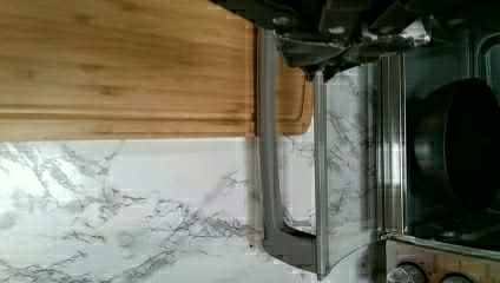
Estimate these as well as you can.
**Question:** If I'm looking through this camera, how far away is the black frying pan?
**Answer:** 47.6 cm

